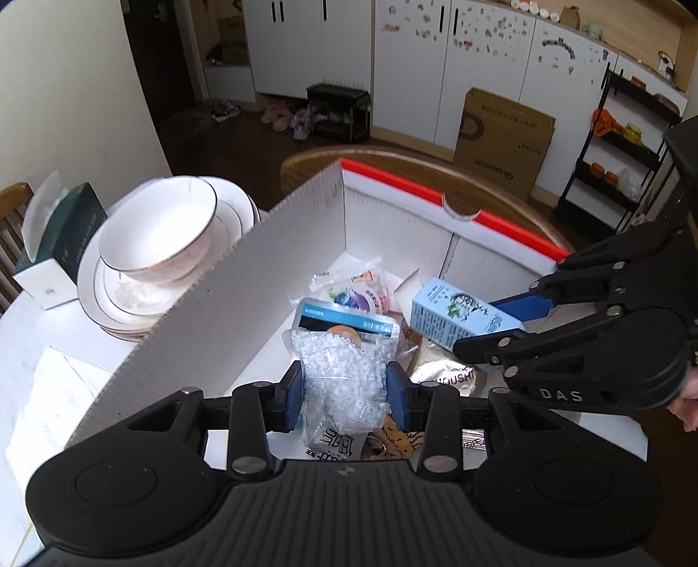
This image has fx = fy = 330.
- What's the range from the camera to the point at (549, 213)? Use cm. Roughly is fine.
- ~148 centimetres.
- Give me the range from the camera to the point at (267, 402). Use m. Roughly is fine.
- ~0.10 metres.
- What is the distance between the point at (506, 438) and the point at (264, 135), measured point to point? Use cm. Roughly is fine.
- ~228 centimetres.
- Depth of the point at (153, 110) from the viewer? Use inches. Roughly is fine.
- ~82 inches.
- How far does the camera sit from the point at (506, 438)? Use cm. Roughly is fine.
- ~7 centimetres.
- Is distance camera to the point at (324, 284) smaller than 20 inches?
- Yes.
